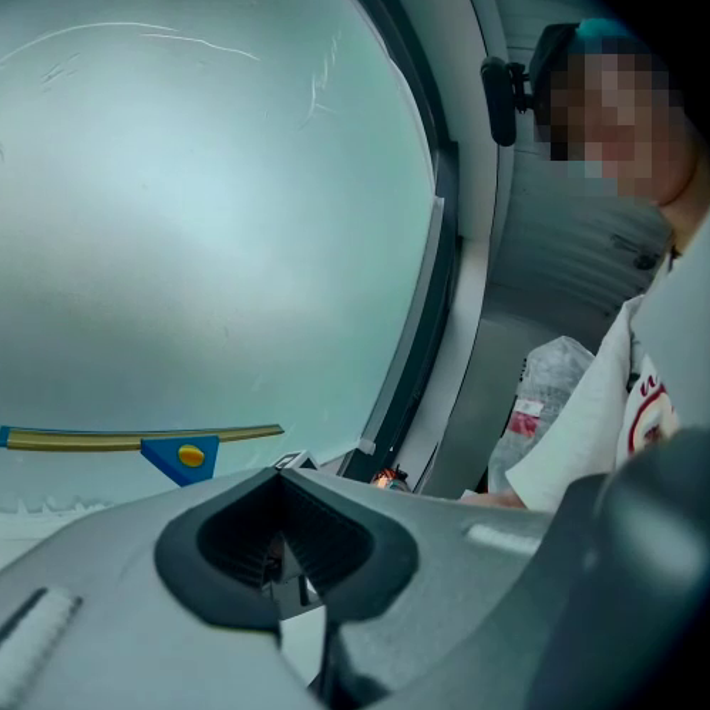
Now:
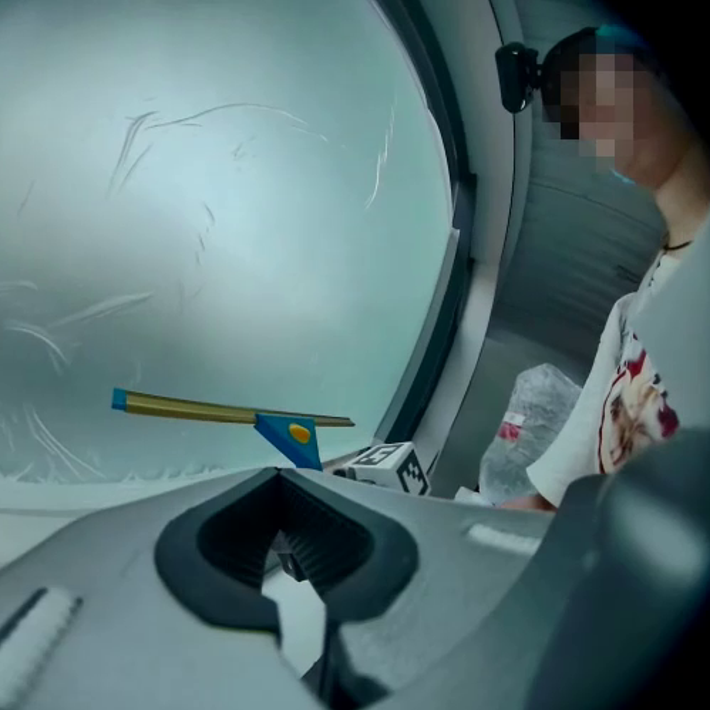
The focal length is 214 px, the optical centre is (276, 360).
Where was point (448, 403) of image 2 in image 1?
[444, 394]
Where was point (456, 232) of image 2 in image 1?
[440, 201]
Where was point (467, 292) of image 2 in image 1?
[457, 273]
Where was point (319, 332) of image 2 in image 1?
[229, 304]
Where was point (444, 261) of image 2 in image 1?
[429, 235]
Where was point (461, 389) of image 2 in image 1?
[457, 378]
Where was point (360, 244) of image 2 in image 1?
[292, 176]
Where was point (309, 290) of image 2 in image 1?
[192, 235]
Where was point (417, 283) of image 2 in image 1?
[397, 254]
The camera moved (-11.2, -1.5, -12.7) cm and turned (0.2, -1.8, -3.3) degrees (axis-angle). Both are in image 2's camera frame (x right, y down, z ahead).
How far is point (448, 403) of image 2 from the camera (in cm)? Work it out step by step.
In image 1: (444, 394)
Lens distortion: too large to triangulate
Depth by eye ~ 147.6 cm
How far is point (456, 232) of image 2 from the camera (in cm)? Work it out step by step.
In image 1: (440, 201)
Lens distortion: too large to triangulate
Depth by eye ~ 85.9 cm
